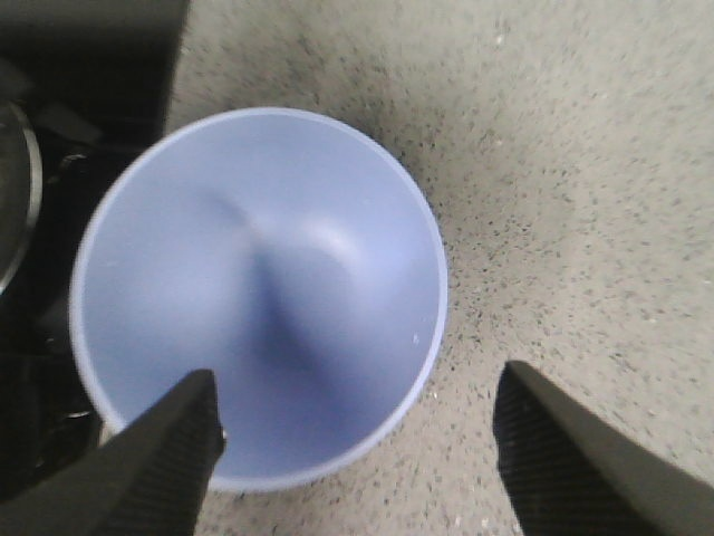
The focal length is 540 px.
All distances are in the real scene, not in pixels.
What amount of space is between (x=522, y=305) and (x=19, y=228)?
270 millimetres

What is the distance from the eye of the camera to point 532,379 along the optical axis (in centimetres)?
10.4

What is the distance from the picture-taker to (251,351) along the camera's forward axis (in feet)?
0.88

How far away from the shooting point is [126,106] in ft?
1.05

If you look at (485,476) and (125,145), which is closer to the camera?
(485,476)

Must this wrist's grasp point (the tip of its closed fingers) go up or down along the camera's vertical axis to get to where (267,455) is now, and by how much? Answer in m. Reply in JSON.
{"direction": "down", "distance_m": 0.044}

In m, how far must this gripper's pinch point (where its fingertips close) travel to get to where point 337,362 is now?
0.14

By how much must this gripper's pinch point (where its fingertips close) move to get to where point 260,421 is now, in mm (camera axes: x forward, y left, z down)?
(114, 43, 38)

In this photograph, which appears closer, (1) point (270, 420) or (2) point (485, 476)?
(1) point (270, 420)

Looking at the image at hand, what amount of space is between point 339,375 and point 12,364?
183mm

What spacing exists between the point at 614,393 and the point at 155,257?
0.22 m

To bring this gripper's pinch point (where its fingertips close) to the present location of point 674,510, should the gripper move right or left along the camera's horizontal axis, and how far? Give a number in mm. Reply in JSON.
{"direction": "right", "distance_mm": 36}

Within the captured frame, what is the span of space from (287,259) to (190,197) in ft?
0.18

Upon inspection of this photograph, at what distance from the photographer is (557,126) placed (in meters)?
0.28

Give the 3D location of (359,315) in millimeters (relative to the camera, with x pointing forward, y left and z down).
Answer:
(259, 1, 28)

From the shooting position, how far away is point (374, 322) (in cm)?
24.8

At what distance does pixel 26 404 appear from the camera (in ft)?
0.95

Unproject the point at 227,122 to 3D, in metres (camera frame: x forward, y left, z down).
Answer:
(0.234, 0.057, -0.057)

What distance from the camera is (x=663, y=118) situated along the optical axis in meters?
0.28

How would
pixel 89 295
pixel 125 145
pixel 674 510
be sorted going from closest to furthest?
1. pixel 674 510
2. pixel 89 295
3. pixel 125 145

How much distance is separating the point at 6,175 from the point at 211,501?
21.0 centimetres

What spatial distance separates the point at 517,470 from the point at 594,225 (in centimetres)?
19.6

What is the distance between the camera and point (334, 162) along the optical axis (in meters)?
0.24

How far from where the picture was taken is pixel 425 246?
0.21 m

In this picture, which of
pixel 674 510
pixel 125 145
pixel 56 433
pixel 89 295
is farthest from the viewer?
pixel 125 145

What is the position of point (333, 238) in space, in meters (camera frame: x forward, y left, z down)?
(0.271, 0.014, -0.009)
